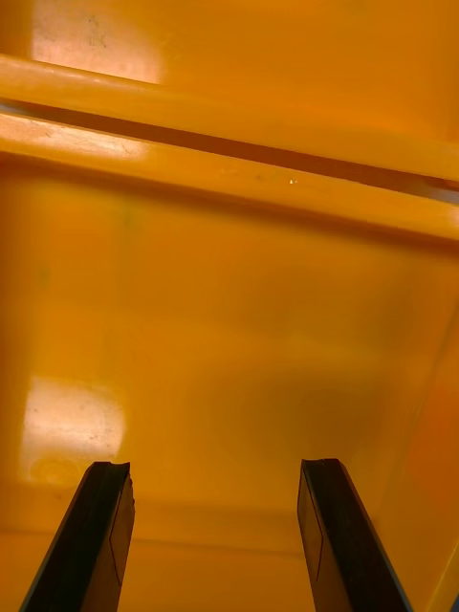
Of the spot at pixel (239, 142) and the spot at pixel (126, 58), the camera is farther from the spot at pixel (126, 58).
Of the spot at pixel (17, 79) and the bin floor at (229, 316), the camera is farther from the bin floor at (229, 316).
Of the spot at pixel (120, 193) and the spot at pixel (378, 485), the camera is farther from the spot at pixel (378, 485).
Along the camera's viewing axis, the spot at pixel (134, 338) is 9.8 in out.
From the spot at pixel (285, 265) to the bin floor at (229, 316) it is 1.9 in.
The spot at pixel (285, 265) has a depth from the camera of 9.4 in.
